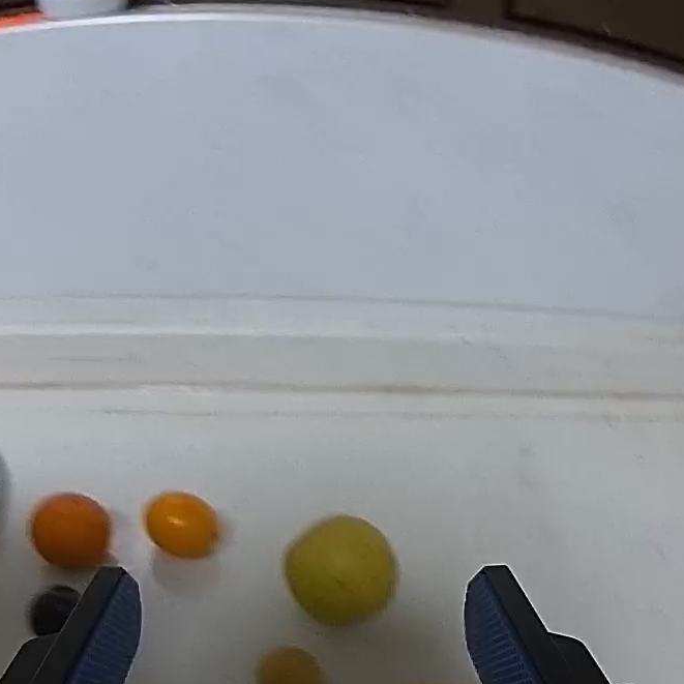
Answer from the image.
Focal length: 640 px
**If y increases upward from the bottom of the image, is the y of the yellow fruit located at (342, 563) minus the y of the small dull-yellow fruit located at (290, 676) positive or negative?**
positive

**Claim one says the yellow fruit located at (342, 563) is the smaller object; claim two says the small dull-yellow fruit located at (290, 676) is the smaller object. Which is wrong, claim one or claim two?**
claim one

